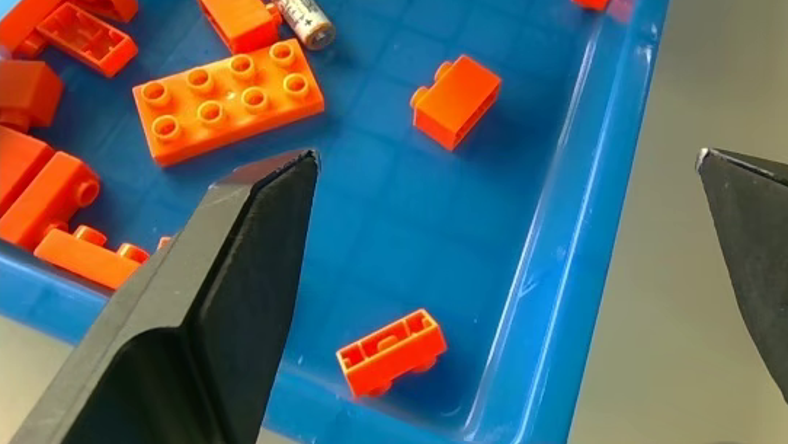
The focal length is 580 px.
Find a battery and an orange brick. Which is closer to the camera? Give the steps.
Battery: at (300, 10), depth ≈ 21.3 cm
Orange brick: at (199, 109), depth ≈ 18.9 cm
Depths: 18.9 < 21.3
Closer: orange brick
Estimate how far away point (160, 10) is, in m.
0.22
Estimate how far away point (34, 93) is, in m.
0.18
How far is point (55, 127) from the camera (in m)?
0.19
